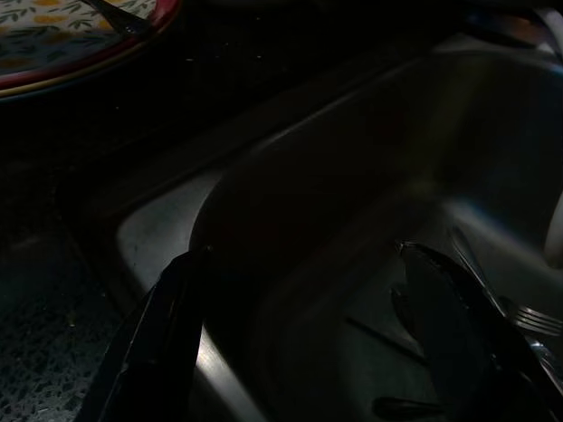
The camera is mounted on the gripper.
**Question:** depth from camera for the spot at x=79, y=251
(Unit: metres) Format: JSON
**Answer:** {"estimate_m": 0.160}

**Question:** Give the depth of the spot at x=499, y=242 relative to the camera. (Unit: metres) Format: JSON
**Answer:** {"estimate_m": 0.404}

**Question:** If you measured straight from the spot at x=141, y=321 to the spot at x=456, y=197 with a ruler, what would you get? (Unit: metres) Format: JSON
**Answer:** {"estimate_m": 0.421}

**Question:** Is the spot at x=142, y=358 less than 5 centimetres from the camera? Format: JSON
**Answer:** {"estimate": false}

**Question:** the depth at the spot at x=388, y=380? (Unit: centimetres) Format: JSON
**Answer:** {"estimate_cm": 31.8}

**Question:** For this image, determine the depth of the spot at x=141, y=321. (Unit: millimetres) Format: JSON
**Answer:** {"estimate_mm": 74}

